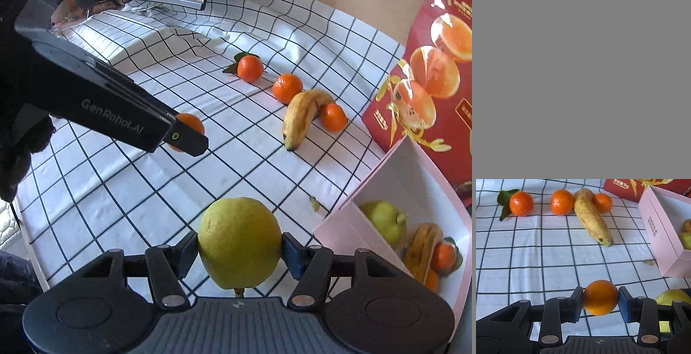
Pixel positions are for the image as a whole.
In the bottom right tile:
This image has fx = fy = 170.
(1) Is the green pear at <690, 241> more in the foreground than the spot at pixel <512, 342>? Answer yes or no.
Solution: no
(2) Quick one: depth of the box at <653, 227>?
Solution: That's 29.2 cm.
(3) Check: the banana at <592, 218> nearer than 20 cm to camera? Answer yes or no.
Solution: no
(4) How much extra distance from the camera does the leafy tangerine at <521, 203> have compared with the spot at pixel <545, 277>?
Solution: Something like 3.4 cm.
